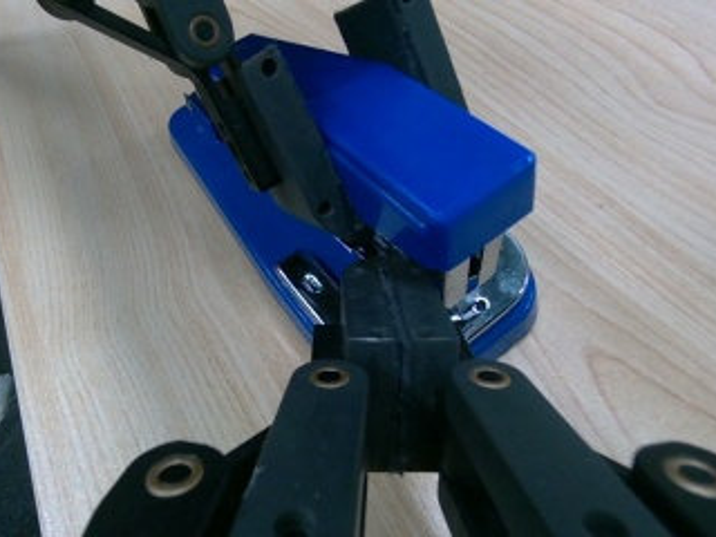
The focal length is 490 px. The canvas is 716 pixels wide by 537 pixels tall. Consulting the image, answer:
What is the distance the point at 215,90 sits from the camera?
0.087 meters

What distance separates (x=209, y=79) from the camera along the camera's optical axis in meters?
0.085

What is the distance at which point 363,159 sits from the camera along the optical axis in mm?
85

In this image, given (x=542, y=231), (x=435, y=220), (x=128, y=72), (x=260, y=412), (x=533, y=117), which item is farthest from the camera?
(x=128, y=72)

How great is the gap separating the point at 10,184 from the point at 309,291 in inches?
5.25

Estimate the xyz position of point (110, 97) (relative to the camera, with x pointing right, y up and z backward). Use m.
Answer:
(-0.106, 0.073, -0.203)

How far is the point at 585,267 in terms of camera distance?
138 mm

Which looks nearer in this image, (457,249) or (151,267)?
(457,249)

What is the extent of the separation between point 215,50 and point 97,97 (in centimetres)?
15.7

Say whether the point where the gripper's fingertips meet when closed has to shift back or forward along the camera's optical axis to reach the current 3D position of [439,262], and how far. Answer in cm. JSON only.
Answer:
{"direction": "back", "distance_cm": 3.5}

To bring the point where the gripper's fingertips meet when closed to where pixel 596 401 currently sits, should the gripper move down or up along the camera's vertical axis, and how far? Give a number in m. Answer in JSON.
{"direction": "down", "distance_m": 0.025}

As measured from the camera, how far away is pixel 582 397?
0.117m

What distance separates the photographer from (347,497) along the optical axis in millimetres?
43

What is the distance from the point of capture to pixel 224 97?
0.289 feet

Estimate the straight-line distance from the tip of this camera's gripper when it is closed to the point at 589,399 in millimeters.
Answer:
56

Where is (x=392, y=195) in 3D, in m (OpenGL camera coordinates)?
(0.006, 0.012, -0.080)

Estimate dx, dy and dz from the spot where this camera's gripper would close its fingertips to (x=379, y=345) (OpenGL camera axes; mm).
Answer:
(-2, -3, 51)

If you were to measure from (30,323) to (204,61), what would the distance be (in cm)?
10.6

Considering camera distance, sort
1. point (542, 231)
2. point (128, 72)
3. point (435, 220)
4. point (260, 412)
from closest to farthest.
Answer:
point (435, 220) < point (260, 412) < point (542, 231) < point (128, 72)

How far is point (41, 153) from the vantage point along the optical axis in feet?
0.605

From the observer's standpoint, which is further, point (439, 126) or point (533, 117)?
point (533, 117)

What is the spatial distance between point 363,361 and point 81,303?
115 millimetres

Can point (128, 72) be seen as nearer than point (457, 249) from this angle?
No

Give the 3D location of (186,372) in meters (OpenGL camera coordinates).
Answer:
(-0.045, -0.028, -0.127)

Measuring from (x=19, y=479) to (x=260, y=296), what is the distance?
0.116 meters

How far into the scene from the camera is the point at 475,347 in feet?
0.380
